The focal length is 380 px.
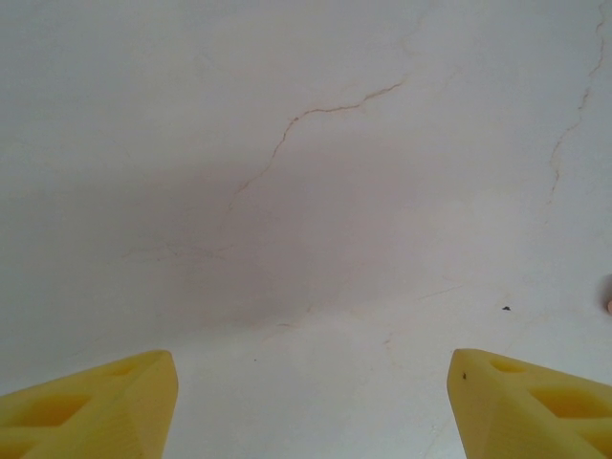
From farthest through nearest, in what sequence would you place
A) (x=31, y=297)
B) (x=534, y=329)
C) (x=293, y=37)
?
(x=293, y=37), (x=534, y=329), (x=31, y=297)

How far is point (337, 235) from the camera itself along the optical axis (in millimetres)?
197

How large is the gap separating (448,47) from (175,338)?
231mm

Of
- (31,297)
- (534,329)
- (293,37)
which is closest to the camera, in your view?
(31,297)

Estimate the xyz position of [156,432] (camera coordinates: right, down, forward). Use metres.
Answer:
(-0.034, 0.046, 0.083)

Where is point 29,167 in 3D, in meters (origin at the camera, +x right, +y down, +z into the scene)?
(-0.140, -0.030, 0.188)

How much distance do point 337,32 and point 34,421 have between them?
230mm

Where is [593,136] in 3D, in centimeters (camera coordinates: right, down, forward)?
(17.7, -5.6, 23.0)

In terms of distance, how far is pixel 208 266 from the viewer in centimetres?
18.6

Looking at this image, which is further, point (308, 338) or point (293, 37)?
point (293, 37)

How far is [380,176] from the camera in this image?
208 millimetres

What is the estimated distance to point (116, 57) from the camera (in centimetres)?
20.7

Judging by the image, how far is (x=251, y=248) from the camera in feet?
0.62

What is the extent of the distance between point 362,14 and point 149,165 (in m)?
0.16

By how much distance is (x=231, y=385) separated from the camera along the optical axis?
17.5cm

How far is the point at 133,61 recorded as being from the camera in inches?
8.17

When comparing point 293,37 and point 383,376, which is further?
point 293,37

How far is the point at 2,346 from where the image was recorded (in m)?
0.17

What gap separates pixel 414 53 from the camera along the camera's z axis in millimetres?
229

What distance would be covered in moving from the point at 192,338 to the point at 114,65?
0.15 meters

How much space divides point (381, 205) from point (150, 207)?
0.394 feet

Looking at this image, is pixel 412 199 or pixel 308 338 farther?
pixel 412 199

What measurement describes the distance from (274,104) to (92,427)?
0.18 metres
